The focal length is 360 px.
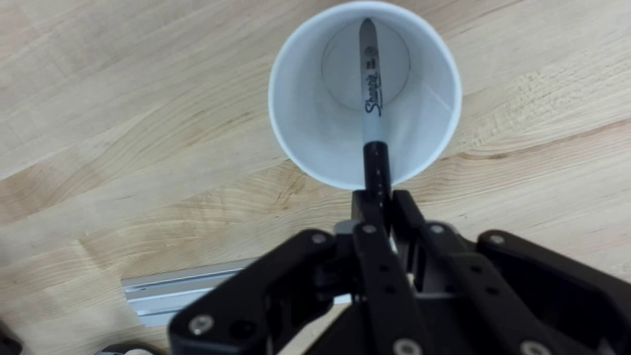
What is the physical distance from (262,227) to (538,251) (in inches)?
10.15

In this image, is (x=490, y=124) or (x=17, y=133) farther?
(x=17, y=133)

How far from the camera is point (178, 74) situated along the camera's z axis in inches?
11.21

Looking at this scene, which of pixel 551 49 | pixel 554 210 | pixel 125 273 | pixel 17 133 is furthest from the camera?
pixel 125 273

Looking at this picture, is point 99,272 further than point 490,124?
Yes

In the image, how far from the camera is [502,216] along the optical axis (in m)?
0.301

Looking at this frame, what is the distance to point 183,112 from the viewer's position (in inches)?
11.75

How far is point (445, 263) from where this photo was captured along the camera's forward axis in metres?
0.103

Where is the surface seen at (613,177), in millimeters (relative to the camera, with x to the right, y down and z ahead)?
(223, -1, 274)

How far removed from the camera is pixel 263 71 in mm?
274

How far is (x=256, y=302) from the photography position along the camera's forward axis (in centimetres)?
9.1

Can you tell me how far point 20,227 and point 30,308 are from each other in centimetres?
13.1

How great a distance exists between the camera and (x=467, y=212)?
0.998 feet

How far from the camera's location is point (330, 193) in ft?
1.029

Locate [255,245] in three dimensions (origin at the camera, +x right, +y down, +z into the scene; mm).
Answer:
(-61, 65, 351)

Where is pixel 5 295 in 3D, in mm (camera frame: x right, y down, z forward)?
(-378, 141, 439)

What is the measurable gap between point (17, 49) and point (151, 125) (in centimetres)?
11.9

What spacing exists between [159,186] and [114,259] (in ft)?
0.385

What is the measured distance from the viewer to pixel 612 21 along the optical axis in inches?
9.05

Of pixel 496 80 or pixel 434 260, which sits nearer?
pixel 434 260

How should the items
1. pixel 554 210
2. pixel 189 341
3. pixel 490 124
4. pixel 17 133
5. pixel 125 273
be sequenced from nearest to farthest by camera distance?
pixel 189 341
pixel 490 124
pixel 554 210
pixel 17 133
pixel 125 273

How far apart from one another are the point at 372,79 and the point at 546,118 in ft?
0.499

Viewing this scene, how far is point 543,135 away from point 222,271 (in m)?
0.301
